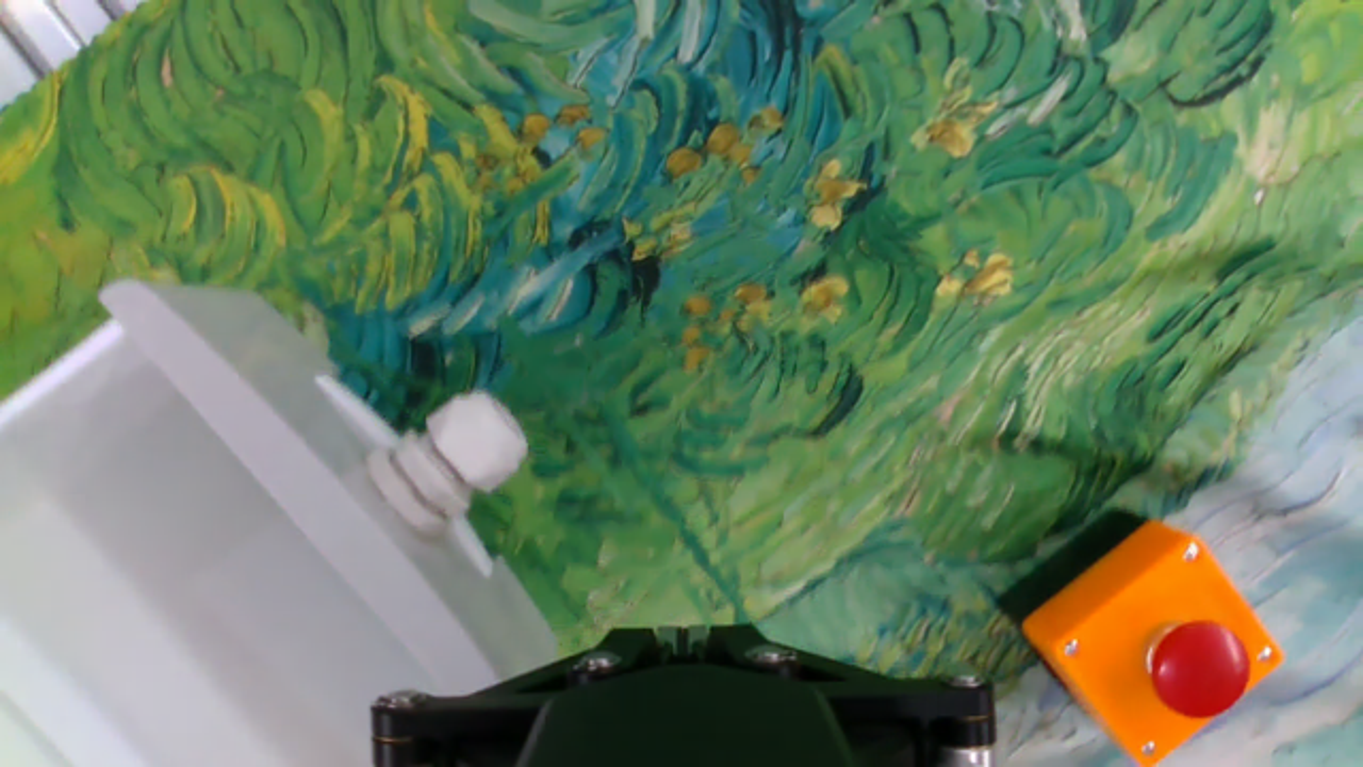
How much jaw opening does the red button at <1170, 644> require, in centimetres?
~3.8 cm

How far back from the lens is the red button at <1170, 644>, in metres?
~0.383 m

